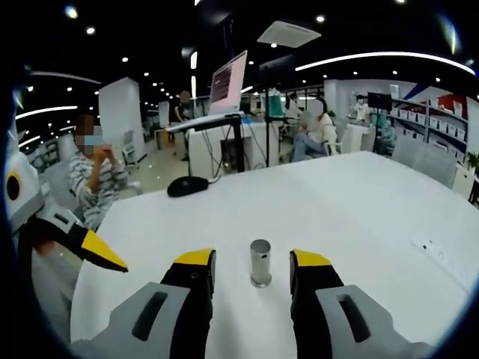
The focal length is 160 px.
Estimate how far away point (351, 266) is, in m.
0.157
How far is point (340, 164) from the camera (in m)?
0.521
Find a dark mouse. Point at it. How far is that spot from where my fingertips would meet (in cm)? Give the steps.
Where the fingertips would meet: at (252, 254), depth ≈ 12.5 cm
Dark mouse: at (188, 186), depth ≈ 36.9 cm
Ahead = object depth - fingertip depth = 36.9 - 12.5 = 24.4 cm
Right of the fingertips ≈ -15.0 cm
Down from the fingertips ≈ -5.1 cm
Total distance = √(ahead² + right² + down²) = √(24.4² + (-15.0)² + (-5.1)²) = 29.1 cm
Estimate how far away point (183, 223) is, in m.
0.270
